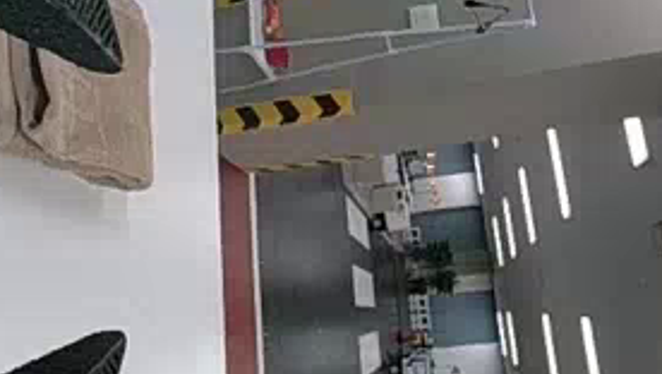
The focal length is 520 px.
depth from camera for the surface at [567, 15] 2209 mm
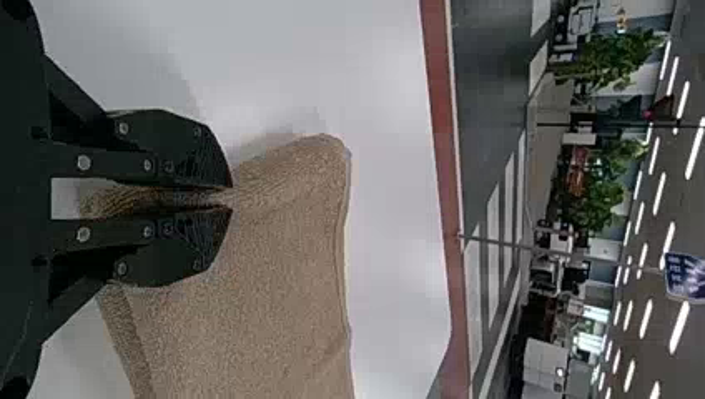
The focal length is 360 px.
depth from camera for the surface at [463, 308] 4002 mm
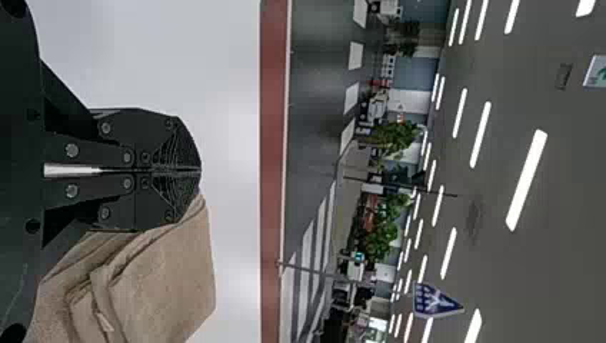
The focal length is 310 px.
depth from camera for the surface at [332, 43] 4716 mm
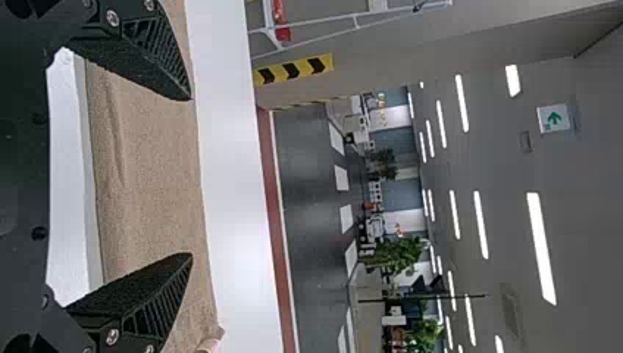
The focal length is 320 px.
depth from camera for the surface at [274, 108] 3059 mm
